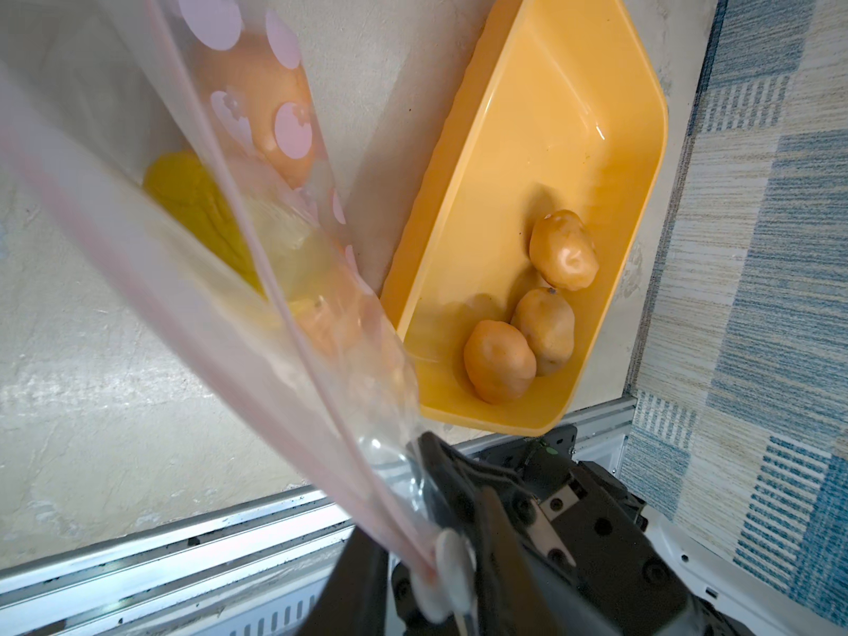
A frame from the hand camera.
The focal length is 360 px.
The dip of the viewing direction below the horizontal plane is 52 degrees.
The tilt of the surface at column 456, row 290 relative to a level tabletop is 1 degree.
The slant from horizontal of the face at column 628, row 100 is 83 degrees.
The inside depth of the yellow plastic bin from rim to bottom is 2.7 in.
